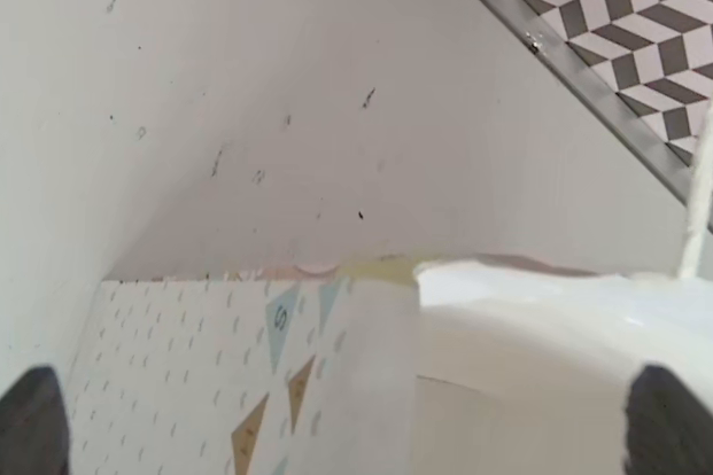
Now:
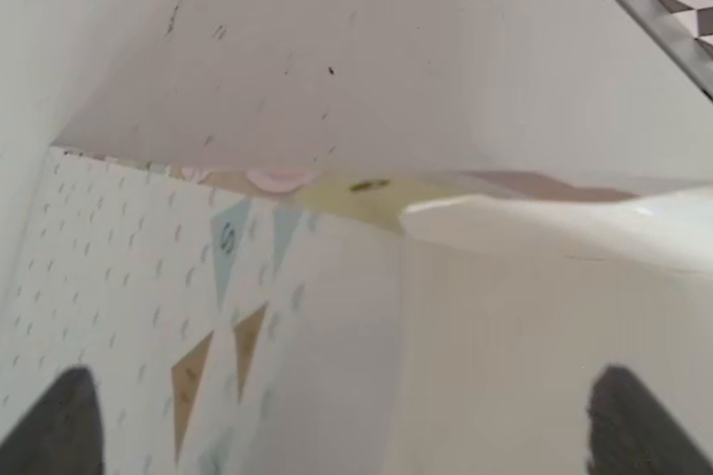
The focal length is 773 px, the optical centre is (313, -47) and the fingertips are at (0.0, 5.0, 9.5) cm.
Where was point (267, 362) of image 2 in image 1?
[316, 400]
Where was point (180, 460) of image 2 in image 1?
out of view
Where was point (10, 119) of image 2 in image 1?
[67, 256]
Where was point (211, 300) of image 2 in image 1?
[266, 369]
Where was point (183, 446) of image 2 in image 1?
out of view
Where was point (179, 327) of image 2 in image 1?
[238, 399]
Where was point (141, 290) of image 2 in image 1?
[202, 381]
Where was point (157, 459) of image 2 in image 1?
out of view
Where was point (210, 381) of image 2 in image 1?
[267, 430]
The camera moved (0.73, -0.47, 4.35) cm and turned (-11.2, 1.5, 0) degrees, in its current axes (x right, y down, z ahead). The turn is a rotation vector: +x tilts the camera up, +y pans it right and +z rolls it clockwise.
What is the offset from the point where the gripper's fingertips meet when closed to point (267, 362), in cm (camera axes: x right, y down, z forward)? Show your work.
Match in image 1: (316, 400)
Lens distortion: small
With the camera's turn undone = (316, 400) rotated by (11.2, -1.5, 0) degrees = (296, 217)
Parallax in y = 217 - 362 = -145 px
Pixels from centre = 217 - (-47) = 264 px
Depth = (focal length × move down - pixels from centre × move ahead) / parallax = (773 × (-0.47) - 264 × 4.35) / (-145) = (-363.31 - 1148.4) / (-145) = -1511.71 / (-145) = 10.4 cm
Right of the camera ≈ -0.7 cm
Down from the camera ≈ 5.1 cm
Offset = (right, down, depth) - fingertips = (-0.7, 5.1, 10.4) - (0.0, 5.0, 9.5) = (-0.7, 0.1, 0.9) cm
If I closed now, would that point be between the fingertips? maybe
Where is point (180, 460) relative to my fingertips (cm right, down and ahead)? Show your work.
Match in image 1: out of view, so can't triangulate
Depth ≈ 11.4 cm
Right of the camera ≈ -2.0 cm
Down from the camera ≈ 7.0 cm
Offset = (right, down, depth) - fingertips = (-2.0, 7.0, 11.4) - (0.0, 5.0, 9.5) = (-2.0, 2.0, 1.9) cm
If I closed now, would that point be between the fingertips? no
